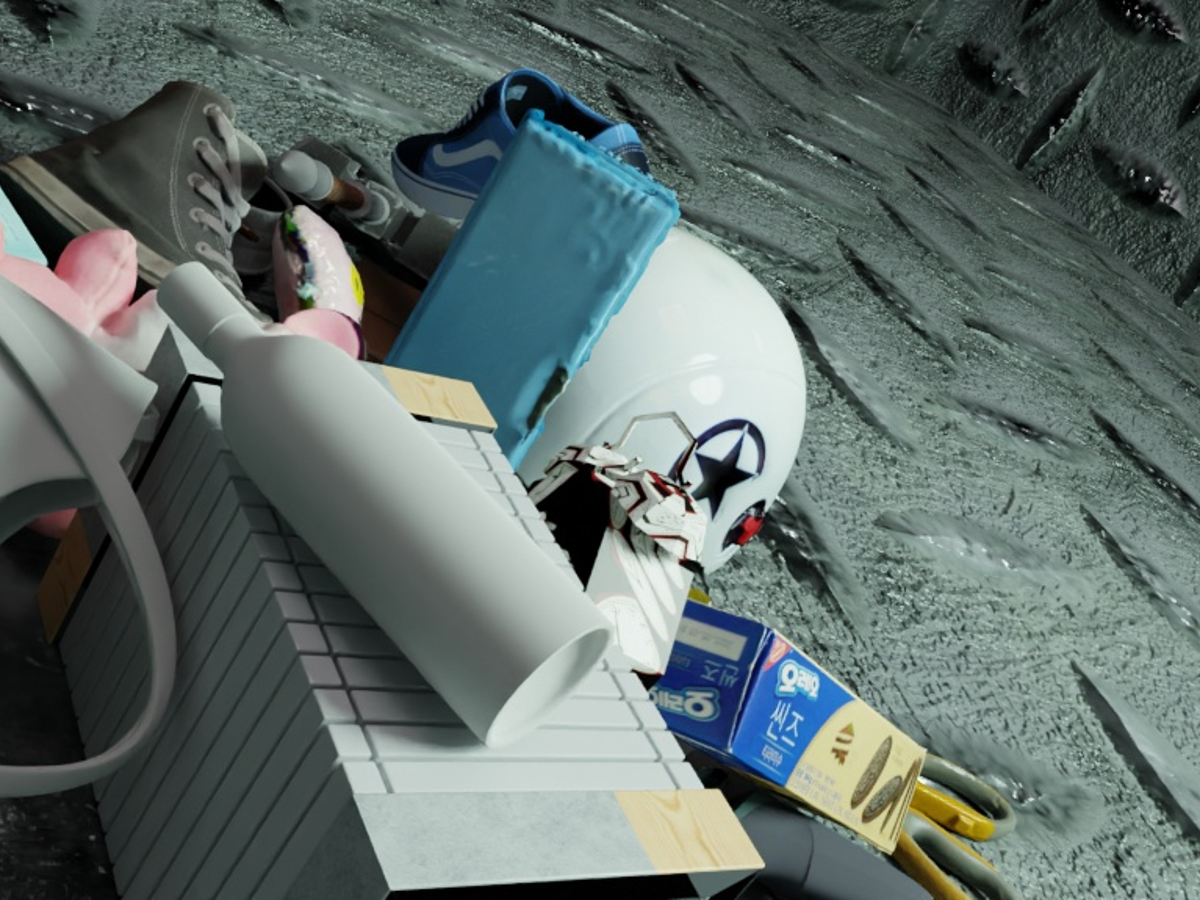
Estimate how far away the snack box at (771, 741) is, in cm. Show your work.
Edge pixels: (670, 654), (915, 787)
Real size ~ 12.8 cm
Size in pixels = sqrt((915 - 670)**2 + (787 - 654)**2) = 279 px
Focal length ~ 1440 px
Depth = focal length * real size / size in pixels = 1440 * 12.8 / 279 = 66.1 cm
